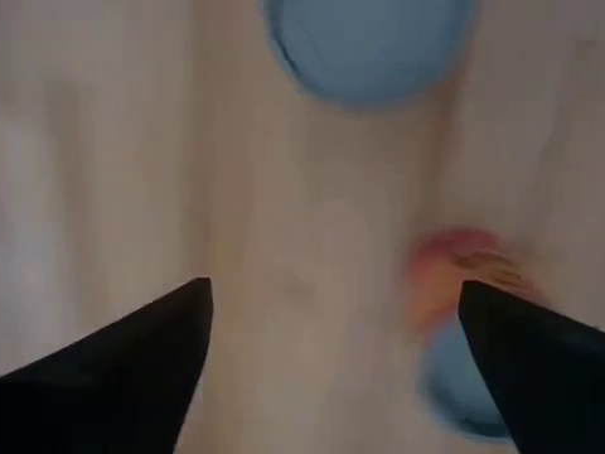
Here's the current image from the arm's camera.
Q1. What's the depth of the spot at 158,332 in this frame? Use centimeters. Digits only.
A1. 7.4

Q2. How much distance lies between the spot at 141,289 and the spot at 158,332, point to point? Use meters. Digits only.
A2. 0.219

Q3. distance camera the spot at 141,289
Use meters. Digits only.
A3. 0.276

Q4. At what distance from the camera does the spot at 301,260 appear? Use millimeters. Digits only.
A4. 248

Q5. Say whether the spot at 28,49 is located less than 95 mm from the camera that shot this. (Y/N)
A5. N

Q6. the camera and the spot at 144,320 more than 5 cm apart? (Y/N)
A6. Y

